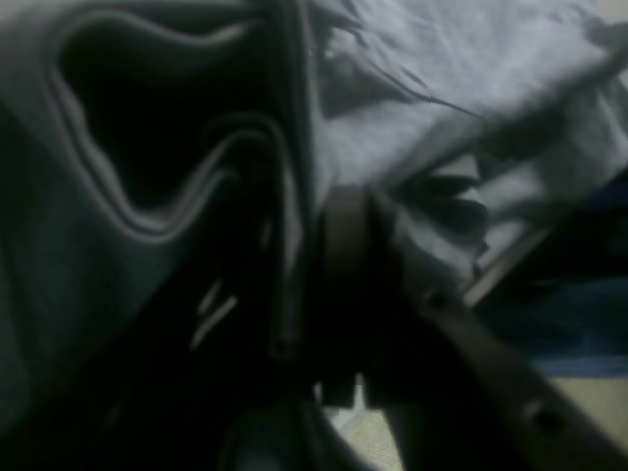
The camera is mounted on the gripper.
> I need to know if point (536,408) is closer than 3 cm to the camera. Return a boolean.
False
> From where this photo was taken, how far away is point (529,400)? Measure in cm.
6.4 cm.
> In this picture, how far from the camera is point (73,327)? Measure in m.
0.152 m.
